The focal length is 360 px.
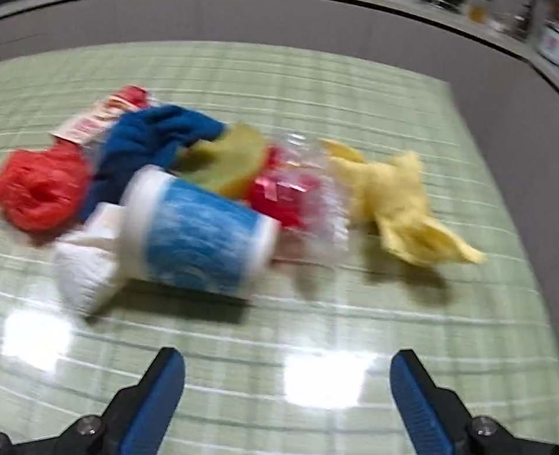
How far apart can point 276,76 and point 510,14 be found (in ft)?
6.829

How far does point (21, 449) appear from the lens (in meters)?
0.058

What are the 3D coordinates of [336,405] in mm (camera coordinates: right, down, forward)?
(34, 104, 188)

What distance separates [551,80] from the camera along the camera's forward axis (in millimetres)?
1194

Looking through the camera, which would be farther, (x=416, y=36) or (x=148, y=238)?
(x=416, y=36)

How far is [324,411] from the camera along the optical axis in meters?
0.184

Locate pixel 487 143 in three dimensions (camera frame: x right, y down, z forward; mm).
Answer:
(1216, -525, 1790)

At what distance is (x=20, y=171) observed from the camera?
0.742 feet

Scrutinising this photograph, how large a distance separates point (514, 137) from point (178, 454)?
1.971m

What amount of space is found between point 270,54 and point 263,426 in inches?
19.37

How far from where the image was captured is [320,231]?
229 millimetres

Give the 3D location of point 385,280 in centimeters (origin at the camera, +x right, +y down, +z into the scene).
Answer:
(7.8, 3.8, 25.1)

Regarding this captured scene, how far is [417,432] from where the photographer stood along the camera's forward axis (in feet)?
0.263

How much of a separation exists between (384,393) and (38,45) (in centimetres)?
220.9

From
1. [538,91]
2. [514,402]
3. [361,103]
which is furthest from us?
[538,91]

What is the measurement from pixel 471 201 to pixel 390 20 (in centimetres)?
144.0

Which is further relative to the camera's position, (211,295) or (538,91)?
(538,91)

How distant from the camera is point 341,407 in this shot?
0.187m

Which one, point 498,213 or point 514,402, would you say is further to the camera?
point 498,213

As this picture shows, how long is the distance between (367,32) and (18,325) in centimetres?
169.0

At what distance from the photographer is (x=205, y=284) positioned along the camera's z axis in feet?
0.639

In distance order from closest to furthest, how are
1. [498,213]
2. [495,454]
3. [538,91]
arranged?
1. [495,454]
2. [498,213]
3. [538,91]

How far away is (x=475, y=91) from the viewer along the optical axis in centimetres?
158.1
